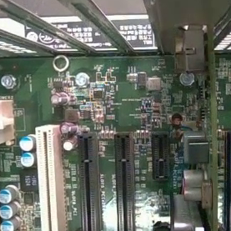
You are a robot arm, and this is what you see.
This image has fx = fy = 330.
As the crow flies, the motherboard at (150, 108) to pixel (163, 149) is 1 inch.
The 3D distance between pixel (103, 53) and pixel (87, 94) comes to 1 inch.
The range from the camera to the motherboard at (150, 108) is 7 inches.
The depth at pixel (87, 94) is 7 inches.
